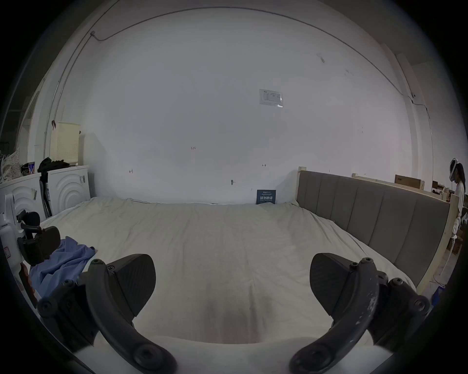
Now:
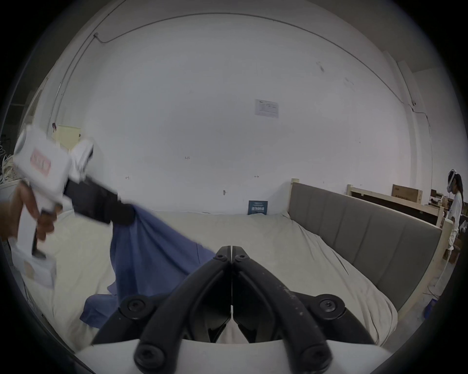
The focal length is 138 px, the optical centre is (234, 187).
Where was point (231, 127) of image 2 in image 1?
[237, 117]
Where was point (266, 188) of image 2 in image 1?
[273, 177]
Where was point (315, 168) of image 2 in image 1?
[321, 157]
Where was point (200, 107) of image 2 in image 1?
[205, 98]
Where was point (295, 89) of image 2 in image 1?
[298, 79]
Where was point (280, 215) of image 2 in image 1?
[289, 204]
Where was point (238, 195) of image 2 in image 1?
[246, 184]
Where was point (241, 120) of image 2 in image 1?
[246, 110]
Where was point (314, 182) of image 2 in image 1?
[320, 171]
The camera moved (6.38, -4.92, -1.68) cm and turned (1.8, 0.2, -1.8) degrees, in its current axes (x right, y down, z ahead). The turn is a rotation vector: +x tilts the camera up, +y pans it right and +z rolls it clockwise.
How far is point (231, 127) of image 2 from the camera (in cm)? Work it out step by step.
Match in image 1: (237, 117)
Lens distortion: too large to triangulate
Estimated depth: about 113.0 cm
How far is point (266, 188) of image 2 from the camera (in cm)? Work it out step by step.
Match in image 1: (273, 177)
Lens distortion: small
With the camera's turn undone = (273, 177) rotated by (-1.8, -0.2, 1.8) degrees = (273, 183)
Shift in x = 273 - 266 = 7 px, too small to triangulate
Estimated depth: about 122.7 cm
